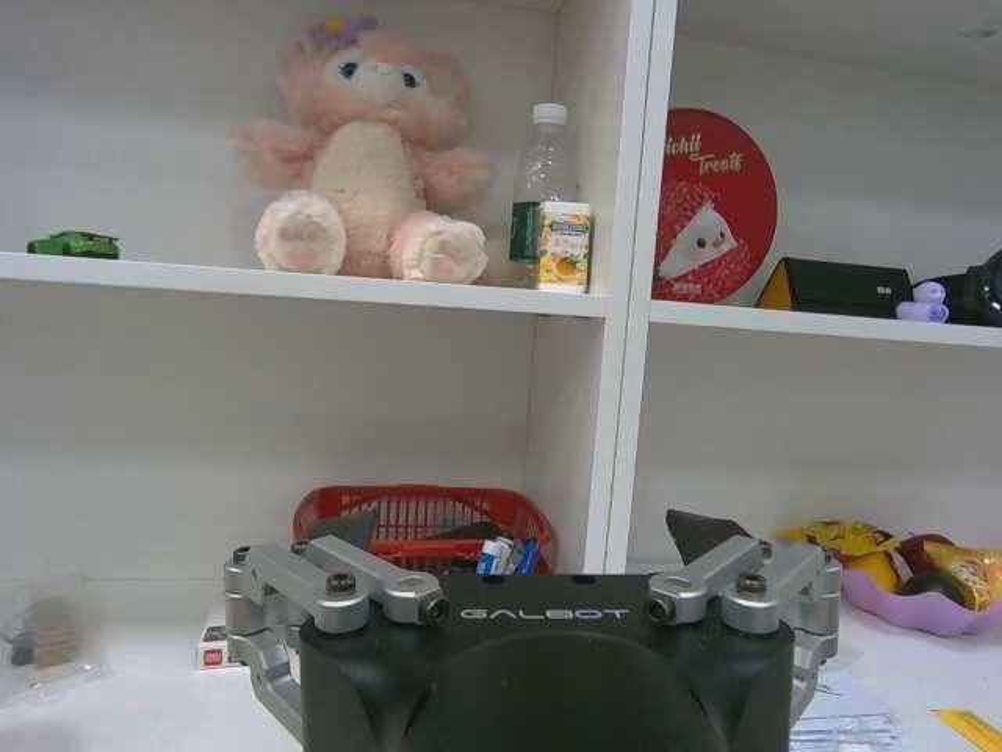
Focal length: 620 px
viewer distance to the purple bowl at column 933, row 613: 658mm
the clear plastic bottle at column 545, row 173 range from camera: 569mm
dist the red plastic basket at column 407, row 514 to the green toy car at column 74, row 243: 426mm
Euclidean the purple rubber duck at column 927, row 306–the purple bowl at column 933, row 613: 333mm
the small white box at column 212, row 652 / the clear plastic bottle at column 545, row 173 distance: 522mm
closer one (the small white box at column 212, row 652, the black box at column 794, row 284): The small white box
